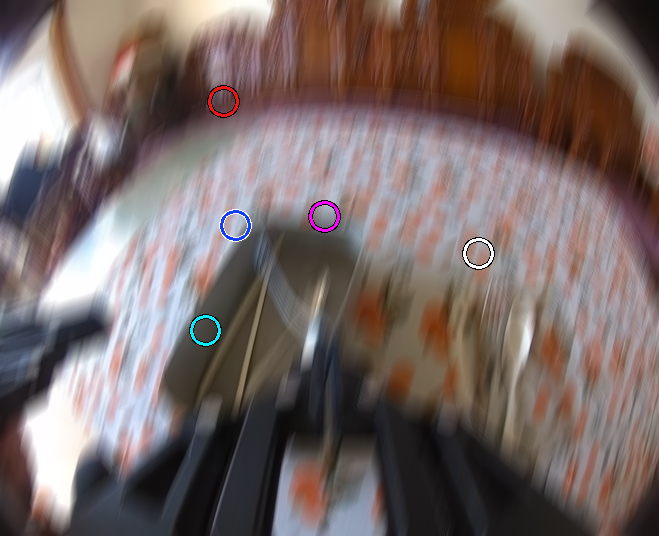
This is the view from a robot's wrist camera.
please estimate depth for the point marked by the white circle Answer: Approx. 26.3 centimeters
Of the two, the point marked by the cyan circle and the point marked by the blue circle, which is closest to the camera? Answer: The point marked by the cyan circle
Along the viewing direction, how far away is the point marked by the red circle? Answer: Approx. 124.6 centimeters
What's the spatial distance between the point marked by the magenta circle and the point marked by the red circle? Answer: Approx. 155.4 centimeters
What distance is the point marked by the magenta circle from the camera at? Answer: Approx. 32.8 centimeters
